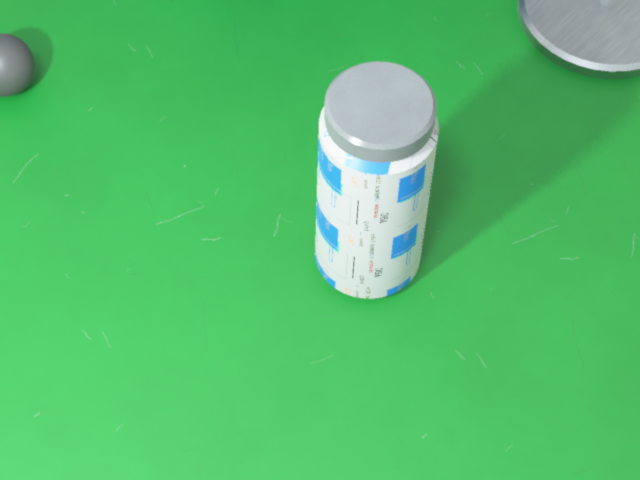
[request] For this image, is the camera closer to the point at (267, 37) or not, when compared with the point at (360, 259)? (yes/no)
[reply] no
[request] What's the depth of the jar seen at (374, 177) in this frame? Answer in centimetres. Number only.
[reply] 74
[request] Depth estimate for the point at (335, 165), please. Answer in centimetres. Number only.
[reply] 75
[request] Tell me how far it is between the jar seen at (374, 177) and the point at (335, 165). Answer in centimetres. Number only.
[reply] 2
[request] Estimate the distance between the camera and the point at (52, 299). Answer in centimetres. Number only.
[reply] 85
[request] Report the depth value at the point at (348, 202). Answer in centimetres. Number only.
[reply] 77
